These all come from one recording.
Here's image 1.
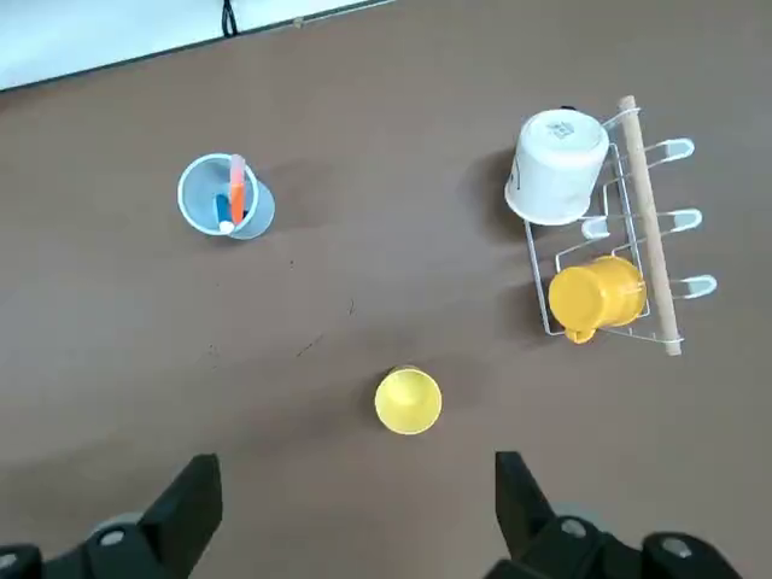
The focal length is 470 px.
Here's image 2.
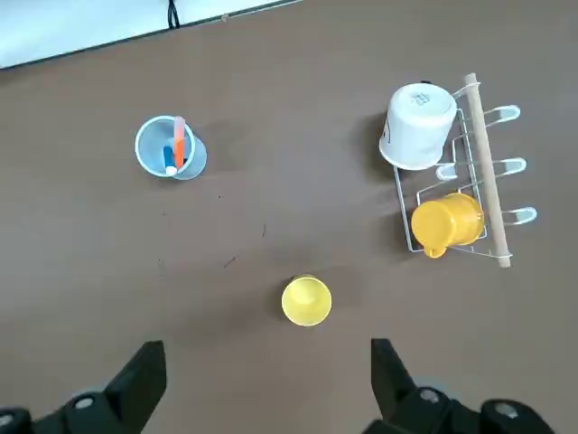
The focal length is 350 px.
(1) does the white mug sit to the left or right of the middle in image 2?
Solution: right
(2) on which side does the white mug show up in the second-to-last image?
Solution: right
